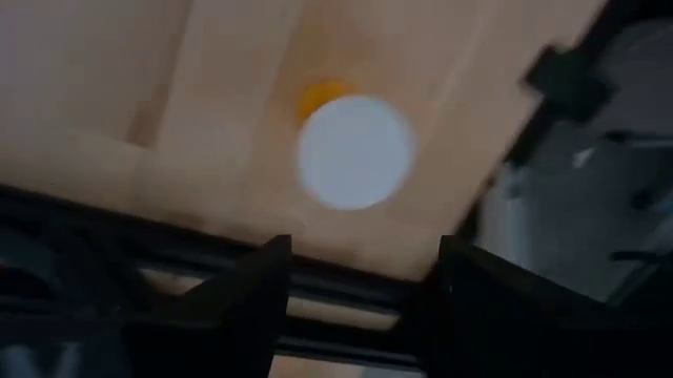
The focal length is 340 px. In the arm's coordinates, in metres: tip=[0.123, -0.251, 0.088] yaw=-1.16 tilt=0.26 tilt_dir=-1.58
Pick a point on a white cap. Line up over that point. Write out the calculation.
White cap: at (354, 152)
Spot straight below the gripper: (344, 205)
Error right in the image ≈ 0.003 m
Error up in the image ≈ 0.023 m
Image right, in the arm's axes = (cos(yaw), sin(yaw)) = (cos(-1.16), sin(-1.16)) = (0.399, -0.917)
Image up, in the arm's axes = (-sin(yaw), cos(yaw)) = (0.917, 0.399)
Move = error right · image right + error up · image up = 0.003 · (0.399, -0.917) + 0.023 · (0.917, 0.399) = (0.022, 0.006) m
New position = tip + move = (0.123, -0.251) + (0.022, 0.006) = (0.145, -0.245) m
Distance to move = √(0.022² + 0.006²) = 0.023 m
Lined up to begin with (within 0.02 m)? 0.023 ≥ 0.02, so no
